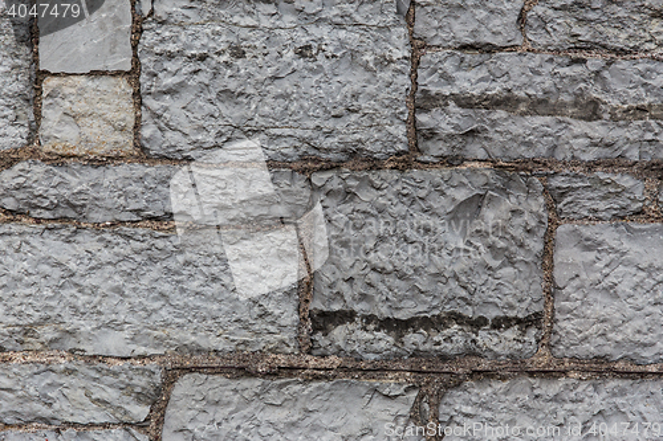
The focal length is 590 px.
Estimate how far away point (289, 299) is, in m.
1.156
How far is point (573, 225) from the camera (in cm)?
116.8
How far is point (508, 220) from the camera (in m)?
1.154
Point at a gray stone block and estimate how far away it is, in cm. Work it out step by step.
Pixel: (430, 265)
Edge pixels: (316, 273), (541, 252)
Apparent size = √((541 − 316)² + (273 − 252)²) = 226 px
Actual size ≈ 44.0 cm
Distance from the camera = focal length × actual size ÷ apparent size = 590 × 44.0 ÷ 226 = 114.9 cm
